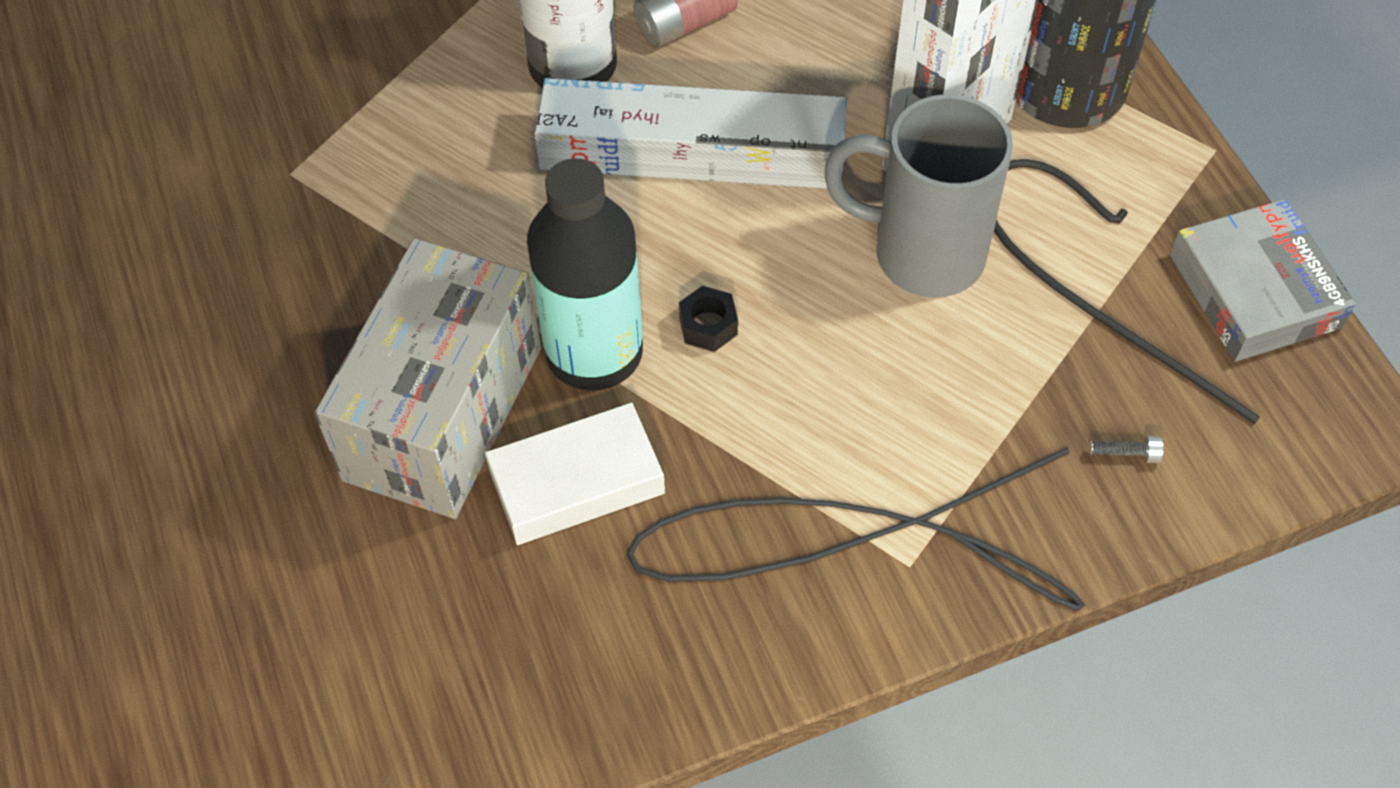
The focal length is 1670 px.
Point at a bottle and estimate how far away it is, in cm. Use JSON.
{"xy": [585, 279], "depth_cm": 87.1}
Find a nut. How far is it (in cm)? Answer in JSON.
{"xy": [708, 304], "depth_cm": 98.5}
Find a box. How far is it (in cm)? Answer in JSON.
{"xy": [575, 473], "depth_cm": 91.1}
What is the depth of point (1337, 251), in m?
2.10
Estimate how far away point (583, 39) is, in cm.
104.1
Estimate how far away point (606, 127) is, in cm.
102.0
